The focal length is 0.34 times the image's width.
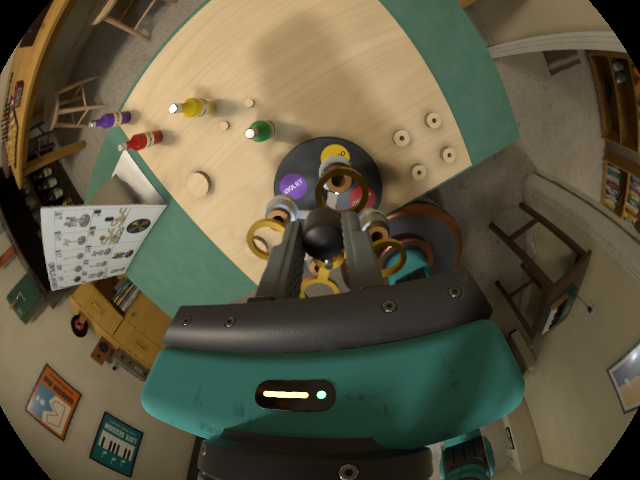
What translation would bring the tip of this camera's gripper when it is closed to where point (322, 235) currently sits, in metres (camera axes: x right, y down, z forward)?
(-0.001, 0.006, -0.022)

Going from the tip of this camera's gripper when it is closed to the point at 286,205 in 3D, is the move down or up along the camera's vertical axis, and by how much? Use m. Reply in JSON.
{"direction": "up", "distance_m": 0.034}

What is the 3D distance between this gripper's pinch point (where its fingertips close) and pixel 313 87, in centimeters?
27.7

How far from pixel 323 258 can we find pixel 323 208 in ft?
0.115

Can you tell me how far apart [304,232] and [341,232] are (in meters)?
0.023

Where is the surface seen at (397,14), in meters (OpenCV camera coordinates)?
(0.134, -0.389, 0.210)

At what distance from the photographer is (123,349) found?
112.0cm

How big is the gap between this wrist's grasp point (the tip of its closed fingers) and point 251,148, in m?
0.278

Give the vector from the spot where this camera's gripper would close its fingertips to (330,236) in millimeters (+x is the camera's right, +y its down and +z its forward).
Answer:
(4, 6, -22)

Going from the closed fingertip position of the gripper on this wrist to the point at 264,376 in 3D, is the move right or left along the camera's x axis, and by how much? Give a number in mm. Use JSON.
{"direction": "left", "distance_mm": 16}

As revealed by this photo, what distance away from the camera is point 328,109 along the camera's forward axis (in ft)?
1.023

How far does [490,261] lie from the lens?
4.686 feet

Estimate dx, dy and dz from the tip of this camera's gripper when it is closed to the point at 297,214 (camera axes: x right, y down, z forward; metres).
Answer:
(-0.032, -0.025, 0.131)

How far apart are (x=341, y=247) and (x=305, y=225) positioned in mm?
28

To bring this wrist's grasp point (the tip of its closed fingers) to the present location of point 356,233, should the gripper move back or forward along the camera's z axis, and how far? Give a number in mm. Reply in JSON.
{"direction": "back", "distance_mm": 36}

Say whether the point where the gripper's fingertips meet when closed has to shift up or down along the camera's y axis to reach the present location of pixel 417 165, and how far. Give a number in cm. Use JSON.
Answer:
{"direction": "up", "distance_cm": 12.3}

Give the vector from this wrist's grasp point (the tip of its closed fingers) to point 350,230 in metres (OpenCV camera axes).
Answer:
(0.015, 0.003, -0.031)

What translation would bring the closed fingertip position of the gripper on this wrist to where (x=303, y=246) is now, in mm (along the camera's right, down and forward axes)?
(-13, 12, -15)

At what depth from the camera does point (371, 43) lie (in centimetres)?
24.4

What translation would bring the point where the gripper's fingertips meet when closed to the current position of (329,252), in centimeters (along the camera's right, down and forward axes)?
(0.4, 1.6, -1.7)
